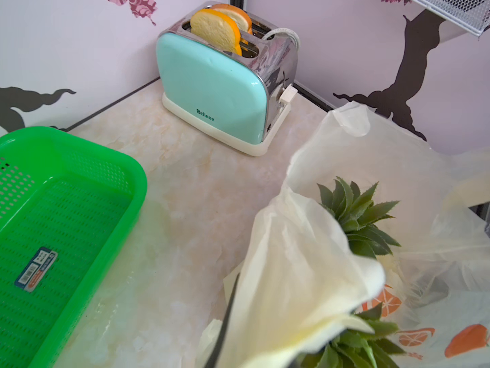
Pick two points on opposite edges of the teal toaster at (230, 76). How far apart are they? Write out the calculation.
True size ≈ 26.6 cm
Edge pixels: (156, 45), (290, 101)
Apparent size = √((290 - 156)² + (101 - 45)²) = 145 px
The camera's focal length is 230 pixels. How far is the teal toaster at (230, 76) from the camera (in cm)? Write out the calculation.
Distance from the camera = focal length · true size / apparent size = 230 · 26.6 / 145 = 42.2 cm
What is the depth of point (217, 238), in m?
0.410
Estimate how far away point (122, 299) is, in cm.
34.8
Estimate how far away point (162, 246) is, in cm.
39.4
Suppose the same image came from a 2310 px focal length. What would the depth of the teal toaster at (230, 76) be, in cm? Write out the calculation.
Distance from the camera = focal length · true size / apparent size = 2310 · 26.6 / 145 = 423.8 cm
